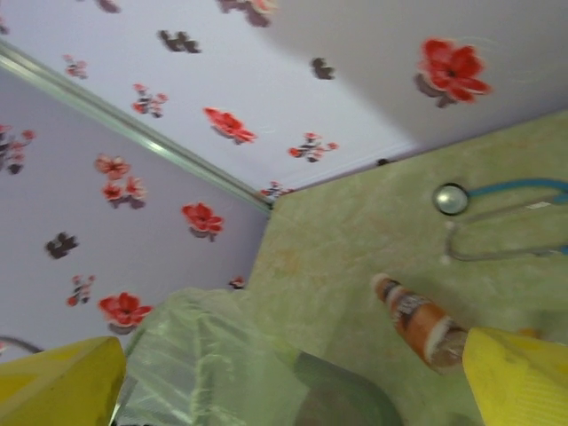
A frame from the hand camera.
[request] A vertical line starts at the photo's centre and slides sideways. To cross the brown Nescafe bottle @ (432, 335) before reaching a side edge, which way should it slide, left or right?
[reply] Right
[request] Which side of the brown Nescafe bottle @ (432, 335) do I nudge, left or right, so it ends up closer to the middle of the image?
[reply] Right
